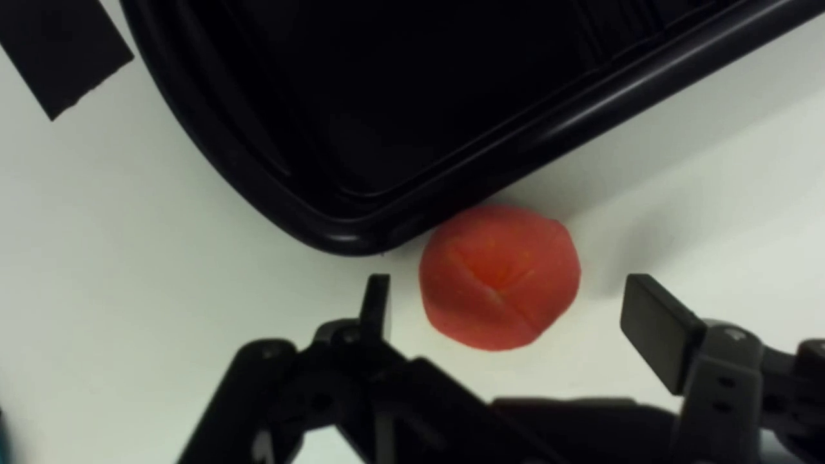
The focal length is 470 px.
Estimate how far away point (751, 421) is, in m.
0.083
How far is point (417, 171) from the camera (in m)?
0.179
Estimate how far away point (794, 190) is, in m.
0.160
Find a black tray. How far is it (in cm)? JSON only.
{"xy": [360, 232], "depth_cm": 16.2}
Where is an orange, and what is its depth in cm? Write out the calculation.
Pixel: (499, 276)
Endpoints: (419, 263), (577, 292)
Apparent span = √((577 - 419)² + (292 - 263)²) = 161 px
Actual span ≈ 4.9 cm
Distance = focal length × actual span / apparent span = 470 × 4.9 / 161 = 14.3 cm
